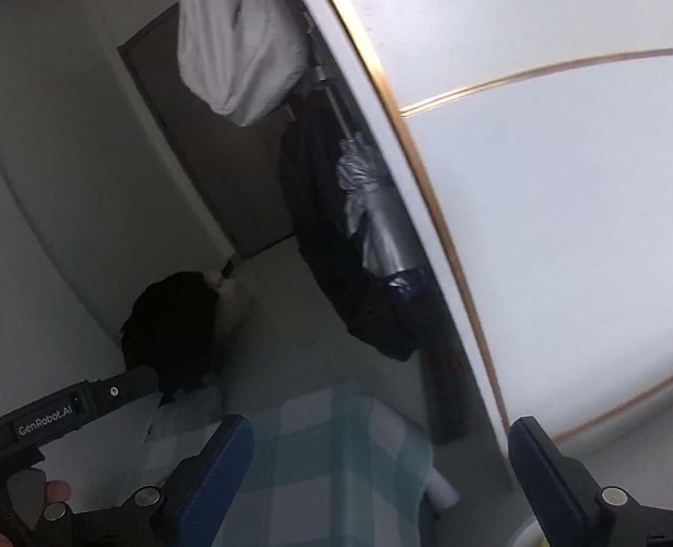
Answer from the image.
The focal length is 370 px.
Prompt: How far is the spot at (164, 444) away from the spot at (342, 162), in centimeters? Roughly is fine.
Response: 52 centimeters

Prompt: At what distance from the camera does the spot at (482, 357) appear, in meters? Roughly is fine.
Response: 0.40 meters

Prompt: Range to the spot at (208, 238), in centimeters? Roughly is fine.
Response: 259 centimeters

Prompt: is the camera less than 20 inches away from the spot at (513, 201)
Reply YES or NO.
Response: YES

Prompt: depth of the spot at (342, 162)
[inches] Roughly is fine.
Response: 19 inches

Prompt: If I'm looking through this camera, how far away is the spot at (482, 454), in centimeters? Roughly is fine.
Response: 64 centimeters

